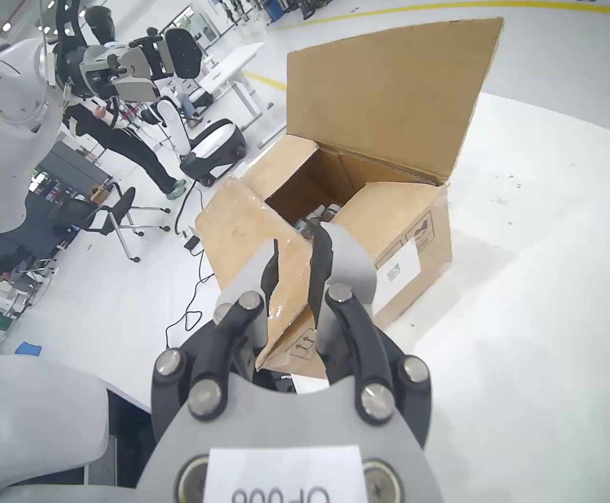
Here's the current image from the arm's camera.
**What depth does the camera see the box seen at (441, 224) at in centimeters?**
22.4 centimeters.

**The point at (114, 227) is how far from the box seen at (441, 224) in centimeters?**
250.6 centimeters.

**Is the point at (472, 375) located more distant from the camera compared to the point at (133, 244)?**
Nope.

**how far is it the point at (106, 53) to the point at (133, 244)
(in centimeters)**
271.7 centimeters.

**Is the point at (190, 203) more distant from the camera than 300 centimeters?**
Nope.

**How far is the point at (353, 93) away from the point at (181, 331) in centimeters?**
158.8 centimeters.

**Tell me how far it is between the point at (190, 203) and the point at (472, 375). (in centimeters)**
248.4 centimeters.

